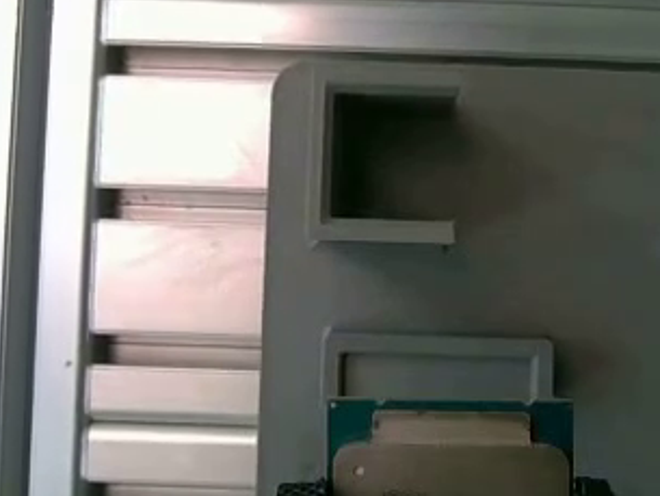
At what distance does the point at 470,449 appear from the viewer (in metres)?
0.15

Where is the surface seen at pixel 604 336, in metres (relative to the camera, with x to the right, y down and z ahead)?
(0.073, 0.024, 0.226)

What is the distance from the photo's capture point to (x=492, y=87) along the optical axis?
22.6 centimetres

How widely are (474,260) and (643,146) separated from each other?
0.06 m

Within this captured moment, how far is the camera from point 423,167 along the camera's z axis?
0.747 ft

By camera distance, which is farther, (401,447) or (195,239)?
(195,239)

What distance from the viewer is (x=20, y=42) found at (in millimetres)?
242

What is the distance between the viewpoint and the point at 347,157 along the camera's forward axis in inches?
8.97

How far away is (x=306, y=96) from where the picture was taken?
0.23 metres

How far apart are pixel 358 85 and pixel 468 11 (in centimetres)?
5.8

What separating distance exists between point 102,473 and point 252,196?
8.5 centimetres

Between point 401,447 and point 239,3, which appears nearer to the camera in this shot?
point 401,447

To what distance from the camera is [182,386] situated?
0.24m

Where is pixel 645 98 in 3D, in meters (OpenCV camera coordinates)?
(0.085, -0.040, 0.224)

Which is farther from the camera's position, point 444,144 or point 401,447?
point 444,144

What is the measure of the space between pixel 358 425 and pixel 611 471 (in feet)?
0.33

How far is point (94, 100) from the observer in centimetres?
24.1

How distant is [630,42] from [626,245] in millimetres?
57

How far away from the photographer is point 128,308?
0.24m

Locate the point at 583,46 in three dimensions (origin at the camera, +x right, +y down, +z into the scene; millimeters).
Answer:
(70, -56, 230)

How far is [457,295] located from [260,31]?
0.09m
